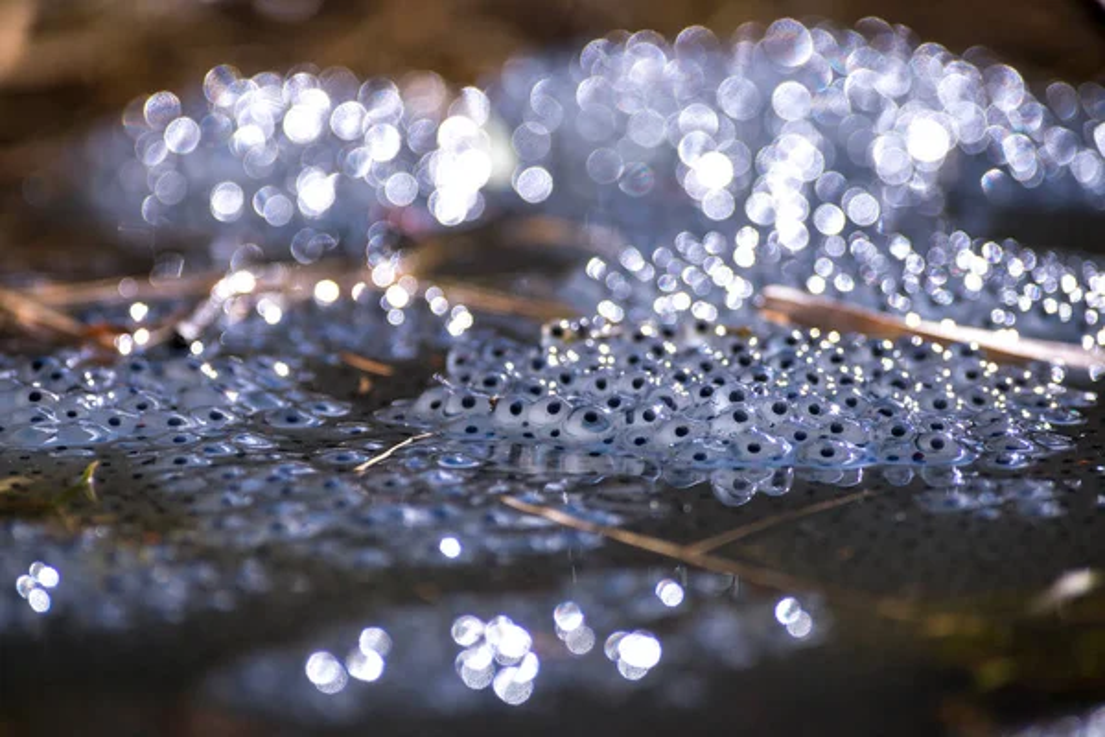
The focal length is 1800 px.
### What's the actual width across the thin twig at column 669, row 548?
2 mm

### How much length does the frog spawn clump at column 744, row 400 have?
135 mm

